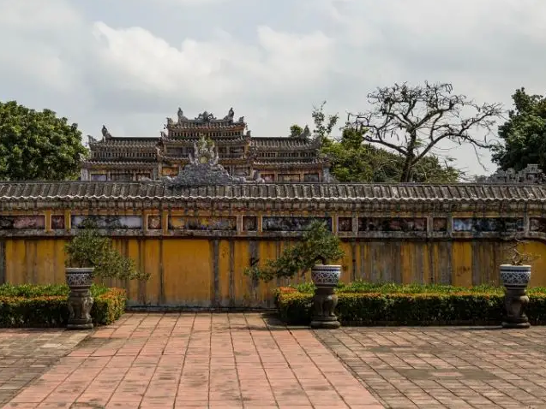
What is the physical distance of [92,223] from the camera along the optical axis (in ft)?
59.7

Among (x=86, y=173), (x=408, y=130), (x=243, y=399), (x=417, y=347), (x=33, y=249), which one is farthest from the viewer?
(x=86, y=173)

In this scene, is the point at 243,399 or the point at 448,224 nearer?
the point at 243,399

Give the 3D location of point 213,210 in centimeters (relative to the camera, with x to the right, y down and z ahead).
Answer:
(-140, 13, 1870)

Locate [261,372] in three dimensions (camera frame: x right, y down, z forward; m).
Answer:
(-0.15, 2.03, 9.87)

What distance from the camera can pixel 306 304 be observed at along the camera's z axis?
14847mm

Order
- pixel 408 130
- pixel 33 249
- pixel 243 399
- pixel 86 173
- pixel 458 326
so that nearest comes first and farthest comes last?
1. pixel 243 399
2. pixel 458 326
3. pixel 33 249
4. pixel 408 130
5. pixel 86 173

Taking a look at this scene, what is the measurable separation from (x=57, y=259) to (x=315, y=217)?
6011 mm

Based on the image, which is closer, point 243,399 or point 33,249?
point 243,399

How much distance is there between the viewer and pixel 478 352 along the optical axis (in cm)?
1159

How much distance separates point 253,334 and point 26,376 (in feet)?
16.3

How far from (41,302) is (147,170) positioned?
2405 centimetres

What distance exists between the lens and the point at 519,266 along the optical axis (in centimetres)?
1482

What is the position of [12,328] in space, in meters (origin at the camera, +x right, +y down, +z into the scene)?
(-4.65, 2.23, 14.21)

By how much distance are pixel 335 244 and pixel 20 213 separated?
7199 mm

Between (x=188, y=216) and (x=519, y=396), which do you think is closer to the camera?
(x=519, y=396)

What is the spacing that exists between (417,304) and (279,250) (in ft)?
14.8

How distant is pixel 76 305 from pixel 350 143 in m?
33.8

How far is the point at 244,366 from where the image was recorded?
10325mm

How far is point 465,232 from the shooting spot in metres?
19.2

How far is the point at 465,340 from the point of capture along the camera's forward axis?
42.3 feet

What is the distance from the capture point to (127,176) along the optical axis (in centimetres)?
3802

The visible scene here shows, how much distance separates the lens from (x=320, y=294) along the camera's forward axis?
47.7 feet
